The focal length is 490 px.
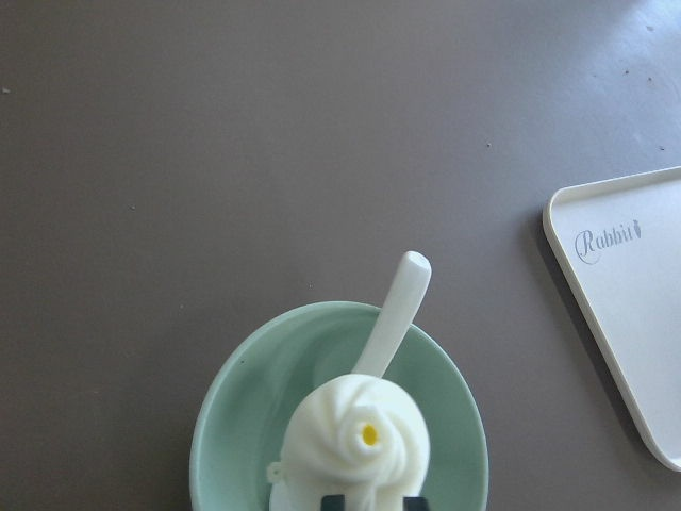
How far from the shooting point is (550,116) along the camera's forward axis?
0.446 m

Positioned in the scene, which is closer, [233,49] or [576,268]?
[233,49]

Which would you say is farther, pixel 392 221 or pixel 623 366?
pixel 623 366

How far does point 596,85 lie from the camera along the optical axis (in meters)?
0.492

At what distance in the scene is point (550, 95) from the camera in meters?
0.458

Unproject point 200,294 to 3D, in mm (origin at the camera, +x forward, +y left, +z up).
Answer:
(272, 77, -20)

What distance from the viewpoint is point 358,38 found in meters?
0.393

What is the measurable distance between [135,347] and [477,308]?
0.214 meters

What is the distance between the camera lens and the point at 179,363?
254 mm

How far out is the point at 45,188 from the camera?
0.263 m

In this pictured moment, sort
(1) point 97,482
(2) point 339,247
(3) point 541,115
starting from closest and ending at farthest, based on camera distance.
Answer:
1. (1) point 97,482
2. (2) point 339,247
3. (3) point 541,115

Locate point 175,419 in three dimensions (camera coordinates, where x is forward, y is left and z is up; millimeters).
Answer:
(244, 82, -80)

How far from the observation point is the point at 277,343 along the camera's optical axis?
0.769 ft

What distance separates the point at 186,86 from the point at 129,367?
0.180 m

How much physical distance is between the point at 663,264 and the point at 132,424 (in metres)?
0.424

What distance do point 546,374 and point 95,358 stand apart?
0.277m

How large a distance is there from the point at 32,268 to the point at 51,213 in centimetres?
3.2

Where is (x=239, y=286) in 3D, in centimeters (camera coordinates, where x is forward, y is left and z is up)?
(28.1, 5.7, -1.6)

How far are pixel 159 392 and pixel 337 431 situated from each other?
12.1 centimetres

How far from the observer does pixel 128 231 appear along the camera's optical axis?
0.270m

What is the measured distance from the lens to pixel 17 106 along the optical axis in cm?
27.4

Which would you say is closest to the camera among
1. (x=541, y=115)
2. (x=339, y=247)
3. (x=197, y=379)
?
(x=197, y=379)

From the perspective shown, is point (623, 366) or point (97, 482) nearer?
point (97, 482)
